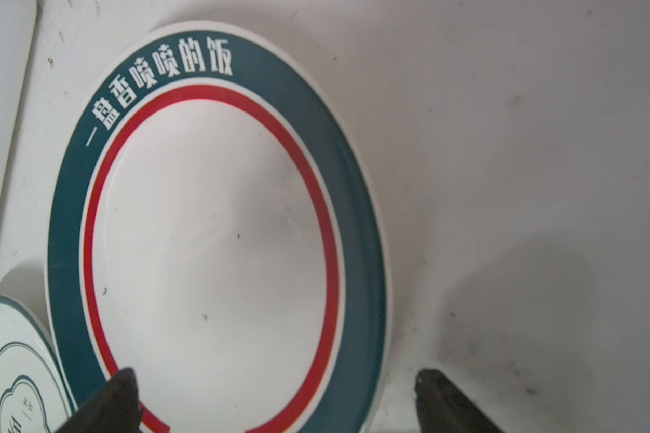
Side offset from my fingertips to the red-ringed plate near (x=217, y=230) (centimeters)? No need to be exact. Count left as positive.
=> 2
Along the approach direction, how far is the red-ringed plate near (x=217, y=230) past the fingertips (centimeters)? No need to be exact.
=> 6
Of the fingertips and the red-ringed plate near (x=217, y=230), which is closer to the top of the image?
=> the red-ringed plate near (x=217, y=230)
